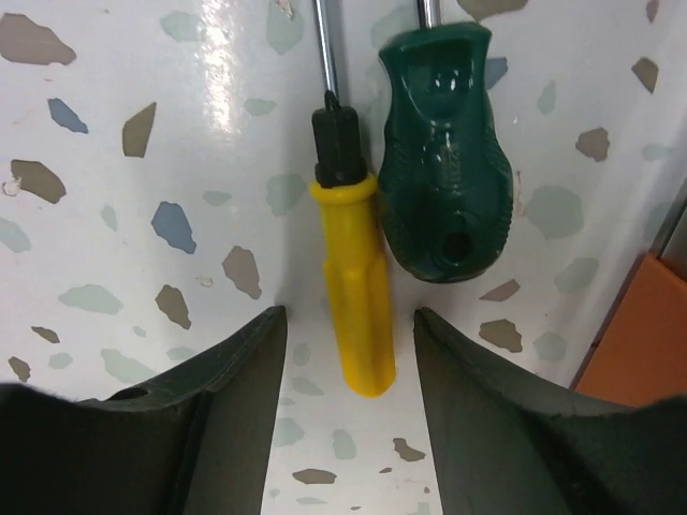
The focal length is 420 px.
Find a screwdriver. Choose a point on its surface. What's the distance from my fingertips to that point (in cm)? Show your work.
Where the fingertips would meet: at (348, 315), depth: about 14.9 cm
Screwdriver: at (444, 174), depth: about 9.5 cm
Ahead = object depth - fingertip depth = 9.5 - 14.9 = -5.4 cm
Right of the fingertips: about 2.2 cm
Down from the fingertips: about -3.8 cm
Total distance = sqrt(ahead^2 + right^2 + down^2) = sqrt((-5.4)^2 + 2.2^2 + (-3.8)^2) = 7.0 cm
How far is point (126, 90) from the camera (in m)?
0.115
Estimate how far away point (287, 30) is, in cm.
10.7
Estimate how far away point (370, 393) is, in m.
0.151
